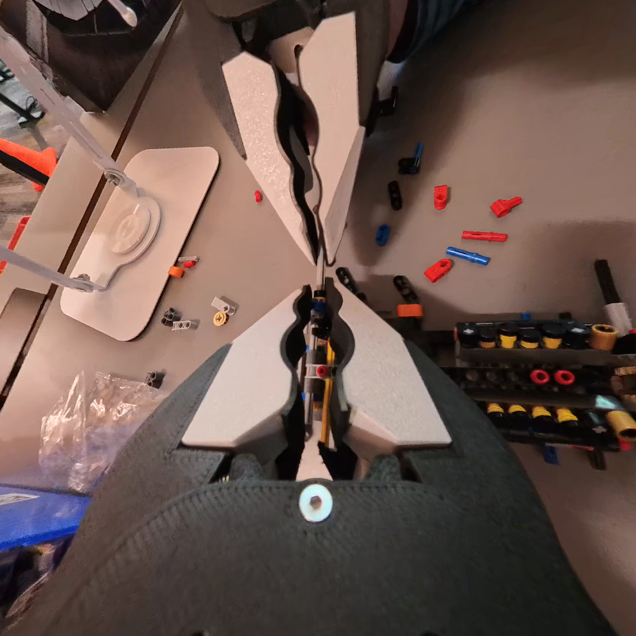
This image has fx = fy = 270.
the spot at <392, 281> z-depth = 18 centimetres
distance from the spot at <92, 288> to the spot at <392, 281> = 31 centimetres
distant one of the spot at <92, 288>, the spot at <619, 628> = the spot at <92, 288>
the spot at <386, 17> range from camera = 11 centimetres
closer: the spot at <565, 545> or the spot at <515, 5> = the spot at <565, 545>
